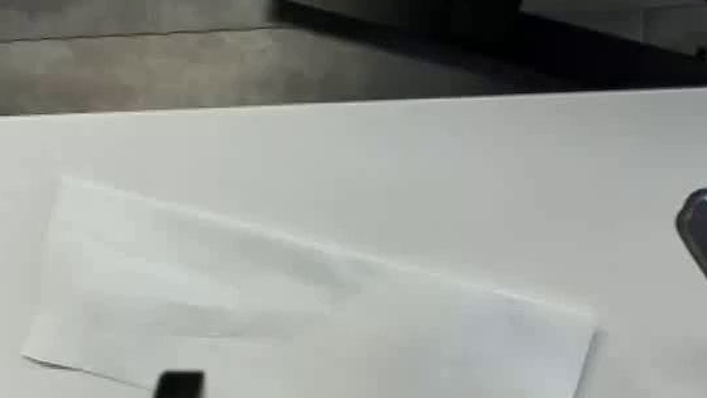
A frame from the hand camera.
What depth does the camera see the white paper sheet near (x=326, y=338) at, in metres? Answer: 0.400 metres.
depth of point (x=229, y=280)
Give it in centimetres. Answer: 40.4 centimetres.
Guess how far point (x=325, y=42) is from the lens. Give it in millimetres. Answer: 1224 millimetres.
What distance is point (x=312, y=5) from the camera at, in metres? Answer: 1.206 metres.
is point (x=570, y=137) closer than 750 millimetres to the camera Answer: Yes.
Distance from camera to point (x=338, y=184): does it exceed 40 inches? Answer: No.
